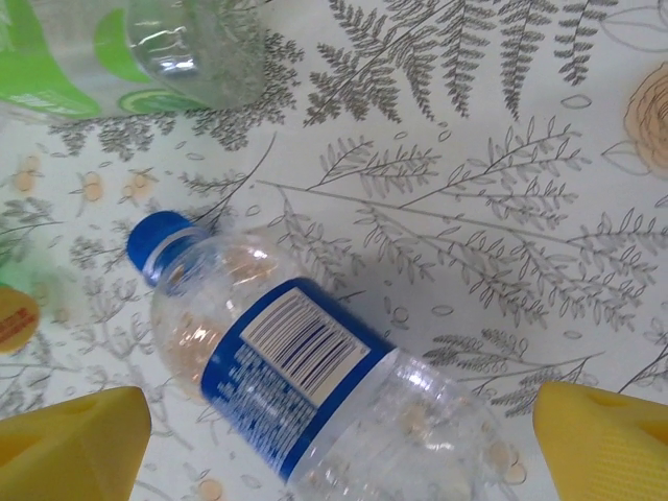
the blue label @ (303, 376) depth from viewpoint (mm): 117
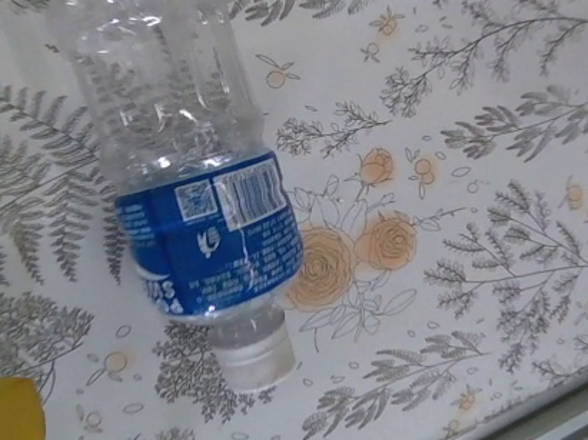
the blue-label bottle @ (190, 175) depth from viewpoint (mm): 187
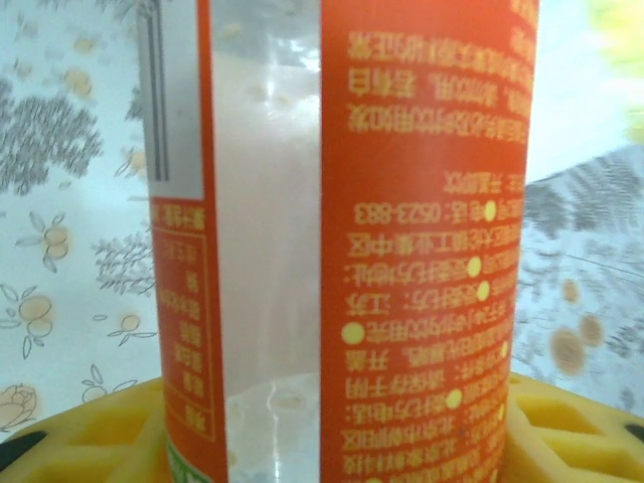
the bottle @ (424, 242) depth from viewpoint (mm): 47
